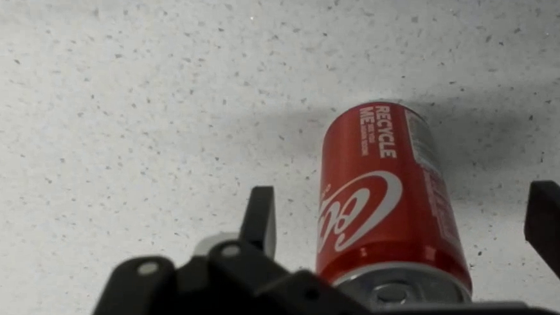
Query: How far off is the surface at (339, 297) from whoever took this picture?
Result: 9.1 centimeters
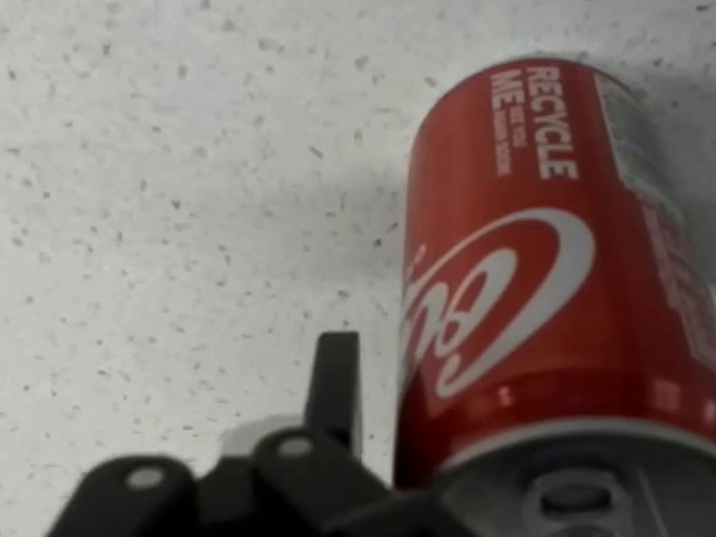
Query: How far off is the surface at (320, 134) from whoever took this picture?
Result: 20.7 centimeters
